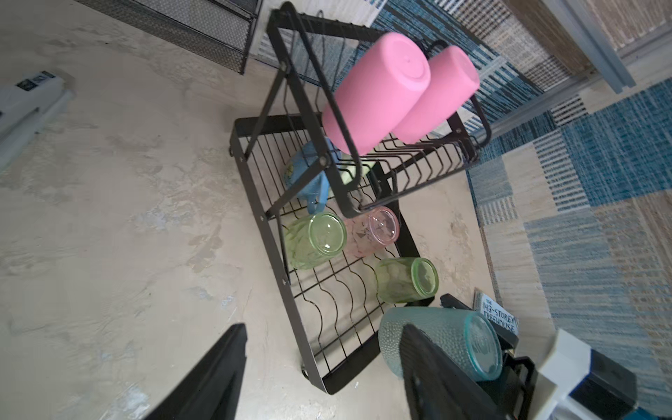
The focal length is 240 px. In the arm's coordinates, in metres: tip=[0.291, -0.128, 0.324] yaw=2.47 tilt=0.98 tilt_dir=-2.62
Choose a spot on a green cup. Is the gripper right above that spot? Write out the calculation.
Green cup: pixel (405, 280)
Where the gripper would land: (222, 320)
Offset right in the picture ~ 0.278 m
Offset up in the picture ~ 0.060 m
Picture right, in the arm's axes = (cos(yaw), sin(yaw)) = (cos(2.47), sin(2.47)) = (-0.783, 0.622)
Picture up, in the arm's axes = (-sin(yaw), cos(yaw)) = (-0.622, -0.783)
Move = offset right * picture right + offset up * picture up = 0.278 * (-0.783, 0.622) + 0.060 * (-0.622, -0.783) = (-0.255, 0.126) m
Target = tip + move = (0.291, -0.128) + (-0.255, 0.126) = (0.036, -0.002) m
Distance to move = sqrt((-0.255)**2 + 0.126**2) = 0.284 m
Lined up (within 0.02 m)? 0.284 >= 0.02, so no
